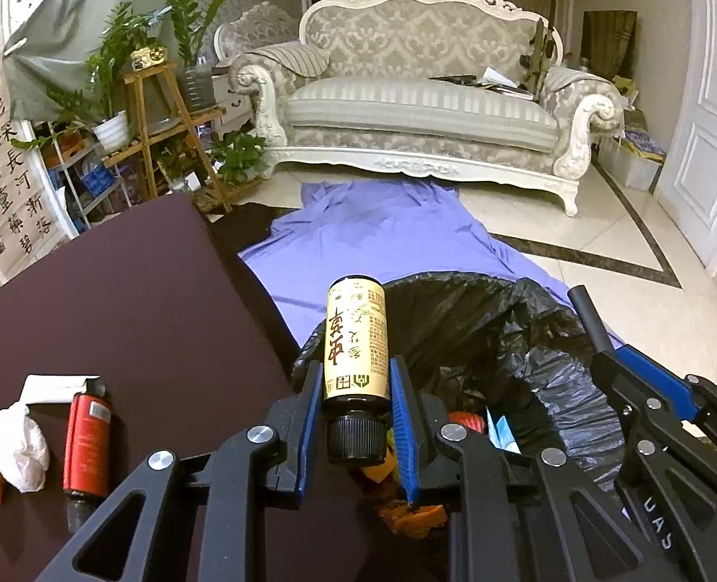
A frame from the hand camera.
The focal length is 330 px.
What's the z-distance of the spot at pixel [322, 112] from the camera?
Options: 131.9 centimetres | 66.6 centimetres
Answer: 131.9 centimetres
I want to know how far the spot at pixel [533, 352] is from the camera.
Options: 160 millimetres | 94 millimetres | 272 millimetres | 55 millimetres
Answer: 272 millimetres
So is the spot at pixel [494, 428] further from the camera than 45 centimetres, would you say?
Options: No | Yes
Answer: No
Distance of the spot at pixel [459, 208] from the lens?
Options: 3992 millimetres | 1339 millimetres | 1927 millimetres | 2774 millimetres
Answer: 1339 millimetres
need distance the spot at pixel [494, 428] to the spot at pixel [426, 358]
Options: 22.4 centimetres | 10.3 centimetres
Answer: 10.3 centimetres
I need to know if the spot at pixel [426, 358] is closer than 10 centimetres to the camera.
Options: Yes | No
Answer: No
